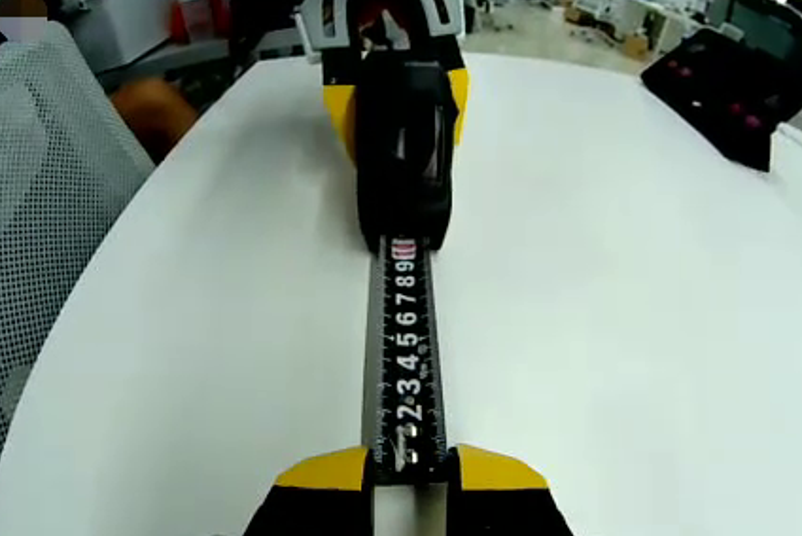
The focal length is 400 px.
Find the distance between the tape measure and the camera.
Looks like 0.115 metres.
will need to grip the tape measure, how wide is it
I'd say 0.023 metres.
